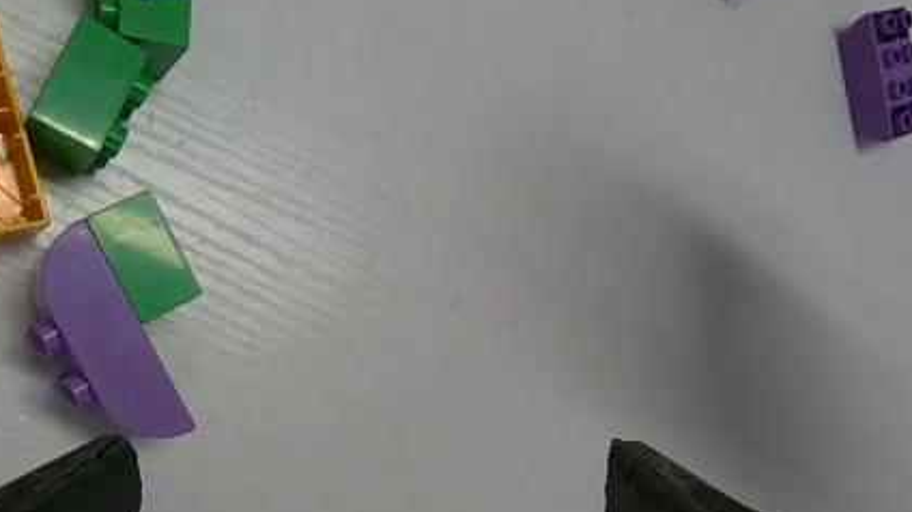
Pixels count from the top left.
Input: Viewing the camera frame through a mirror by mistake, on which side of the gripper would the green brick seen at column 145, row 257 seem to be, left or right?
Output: right
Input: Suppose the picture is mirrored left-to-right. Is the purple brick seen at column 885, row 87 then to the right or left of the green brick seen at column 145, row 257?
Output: left
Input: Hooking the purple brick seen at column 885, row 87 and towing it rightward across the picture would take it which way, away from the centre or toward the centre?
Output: away from the centre
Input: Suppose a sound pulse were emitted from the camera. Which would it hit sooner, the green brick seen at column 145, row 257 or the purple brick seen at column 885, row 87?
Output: the green brick
